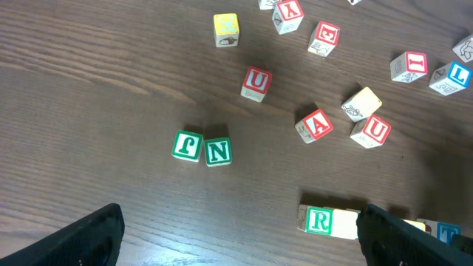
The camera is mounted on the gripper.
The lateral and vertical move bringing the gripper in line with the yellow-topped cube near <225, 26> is 0.6 inches to the left and 2.4 inches up.
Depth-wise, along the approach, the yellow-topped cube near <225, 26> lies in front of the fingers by 10.4 inches.
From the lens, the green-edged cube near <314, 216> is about 10.6 inches away.
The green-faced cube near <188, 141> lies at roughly 10.8 inches from the camera.
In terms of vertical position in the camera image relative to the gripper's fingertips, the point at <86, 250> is further down.
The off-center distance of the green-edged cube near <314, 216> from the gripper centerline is 3.4 inches to the right.
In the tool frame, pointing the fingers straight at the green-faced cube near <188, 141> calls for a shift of 2.2 inches to the left and 2.2 inches down.
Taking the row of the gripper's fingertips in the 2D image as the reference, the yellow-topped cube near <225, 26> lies above it.
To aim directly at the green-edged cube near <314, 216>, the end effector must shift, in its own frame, down.
